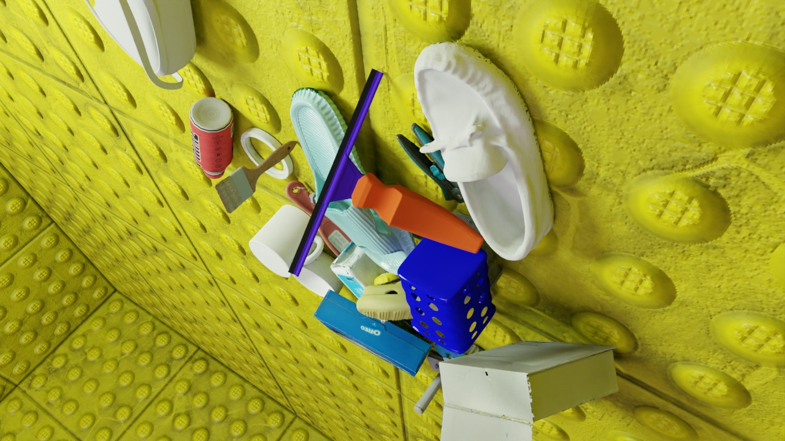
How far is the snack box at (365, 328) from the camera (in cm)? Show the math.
Edges: (320, 303), (423, 360)
Actual size ≈ 21.4 cm
Size in the image = √((423 - 320)² + (360 - 303)²) = 118 px
Focal length ≈ 560 px
Distance = focal length · actual size / size in the image = 560 · 21.4 / 118 = 101.6 cm
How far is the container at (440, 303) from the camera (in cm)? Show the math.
Edges: (448, 245), (448, 350)
Actual size ≈ 12.5 cm
Size in the image = 350 - 245 = 105 px
Distance = focal length · actual size / size in the image = 560 · 12.5 / 105 = 66.7 cm
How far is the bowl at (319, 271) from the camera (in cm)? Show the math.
Edges: (305, 264), (341, 289)
Actual size ≈ 8.1 cm
Size in the image = √((341 - 305)² + (289 - 264)²) = 44 px
Distance = focal length · actual size / size in the image = 560 · 8.1 / 44 = 103.1 cm
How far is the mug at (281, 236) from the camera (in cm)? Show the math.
Edges: (261, 263), (309, 215)
Actual size ≈ 11.6 cm
Size in the image = √((309 - 261)² + (263 - 215)²) = 68 px
Distance = focal length · actual size / size in the image = 560 · 11.6 / 68 = 95.5 cm
